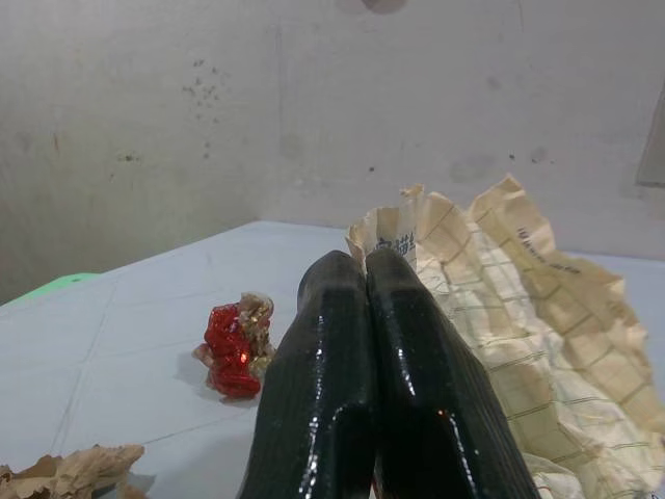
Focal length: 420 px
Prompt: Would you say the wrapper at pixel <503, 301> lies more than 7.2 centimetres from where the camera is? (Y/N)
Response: Y.

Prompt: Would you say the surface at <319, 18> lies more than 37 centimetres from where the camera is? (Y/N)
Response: Y.

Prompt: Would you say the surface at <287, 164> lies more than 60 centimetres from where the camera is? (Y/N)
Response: Y.

